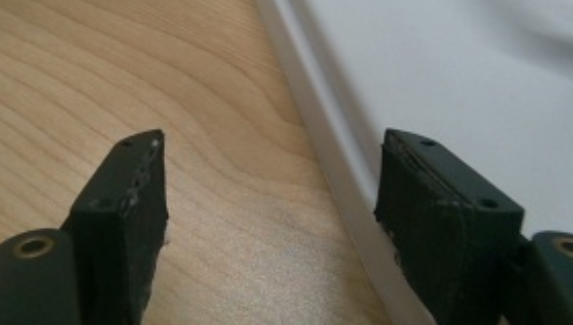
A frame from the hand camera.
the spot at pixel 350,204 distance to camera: 13 cm
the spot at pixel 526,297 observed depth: 7 cm
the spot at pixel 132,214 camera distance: 7 cm
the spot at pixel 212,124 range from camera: 15 cm
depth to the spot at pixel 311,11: 14 cm
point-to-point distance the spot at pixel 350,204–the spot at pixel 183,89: 7 cm
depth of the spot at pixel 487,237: 7 cm
